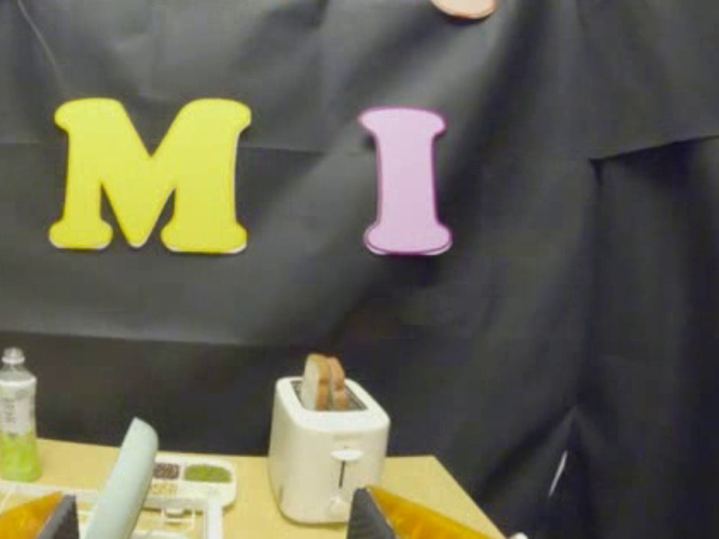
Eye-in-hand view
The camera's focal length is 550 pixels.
Is the point at (630, 356) nearer to the point the photo was taken from than the white toaster at (326, 449)? Return a boolean.

False

What's the depth to the small flat tray at (194, 478)? Use m. Just the number.

0.698

Tell me: the point at (108, 353) or the point at (502, 279), which is nearer the camera?

point at (108, 353)

What distance separates the white toaster at (326, 449) from the small flat tray at (194, 478)? Use m. Just the number.

0.224

Where along the depth axis is the point at (303, 171), counting from the camera? Use m. Just the number.

0.981

